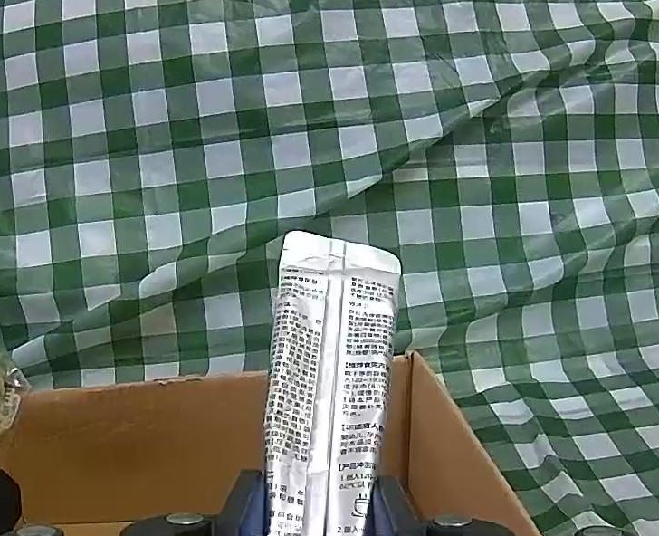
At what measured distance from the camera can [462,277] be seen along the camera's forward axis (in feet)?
2.088

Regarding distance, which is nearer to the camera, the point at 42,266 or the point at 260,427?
the point at 260,427

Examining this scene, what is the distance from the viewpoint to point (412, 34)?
636mm

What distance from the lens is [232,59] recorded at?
610 mm

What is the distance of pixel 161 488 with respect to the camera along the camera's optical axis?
415 millimetres

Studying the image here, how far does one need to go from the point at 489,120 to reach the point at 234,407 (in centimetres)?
38.9

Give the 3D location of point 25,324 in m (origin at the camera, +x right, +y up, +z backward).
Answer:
(-0.280, -0.048, -0.579)

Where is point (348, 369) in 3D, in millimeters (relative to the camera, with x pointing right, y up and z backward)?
(3, -18, -119)

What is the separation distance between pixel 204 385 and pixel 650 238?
1.643 feet

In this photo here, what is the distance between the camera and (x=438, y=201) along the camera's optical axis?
0.637 meters

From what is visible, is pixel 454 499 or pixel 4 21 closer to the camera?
pixel 454 499

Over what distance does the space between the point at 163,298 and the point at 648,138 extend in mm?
525

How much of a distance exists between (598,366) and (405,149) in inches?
11.22

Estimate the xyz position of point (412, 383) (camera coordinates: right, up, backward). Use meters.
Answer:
(0.052, -0.071, -0.415)

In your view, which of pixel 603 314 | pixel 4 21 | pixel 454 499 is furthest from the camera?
pixel 603 314

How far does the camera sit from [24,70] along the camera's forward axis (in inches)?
23.27

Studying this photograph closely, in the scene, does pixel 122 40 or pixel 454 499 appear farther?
pixel 122 40

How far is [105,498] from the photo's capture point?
413mm

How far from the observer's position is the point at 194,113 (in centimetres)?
61.0

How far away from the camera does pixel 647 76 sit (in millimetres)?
659

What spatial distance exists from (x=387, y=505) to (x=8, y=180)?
0.585 metres

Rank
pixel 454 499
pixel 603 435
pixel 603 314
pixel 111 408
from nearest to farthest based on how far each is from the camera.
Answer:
pixel 454 499 → pixel 111 408 → pixel 603 435 → pixel 603 314

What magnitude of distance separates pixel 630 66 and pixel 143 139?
506 millimetres
